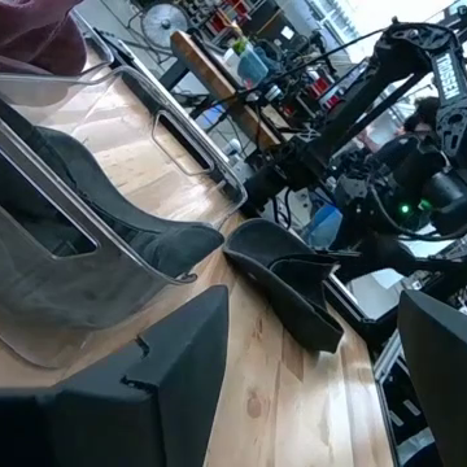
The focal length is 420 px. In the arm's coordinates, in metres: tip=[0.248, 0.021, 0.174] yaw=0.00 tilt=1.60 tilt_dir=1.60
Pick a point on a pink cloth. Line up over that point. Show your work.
Pink cloth: pixel (12, 51)
Spot straight below the gripper: below the picture
Error right in the picture ≈ -0.192 m
Error up in the picture ≈ 0.197 m
Picture right, in the arm's axes = (cos(yaw), sin(yaw)) = (cos(0.00), sin(0.00)) = (1.000, 0.000)
Picture up, in the arm's axes = (-sin(yaw), cos(yaw)) = (0.000, 1.000)
Move = error right · picture right + error up · picture up = -0.192 · (1.000, 0.000) + 0.197 · (0.000, 1.000) = (-0.192, 0.197) m
Target = tip + move = (0.248, 0.021) + (-0.192, 0.197) = (0.056, 0.218) m
Length of the move = √((-0.192)² + 0.197²) = 0.275 m
Lined up before the move (within 0.02 m)? 0.275 ≥ 0.02, so no
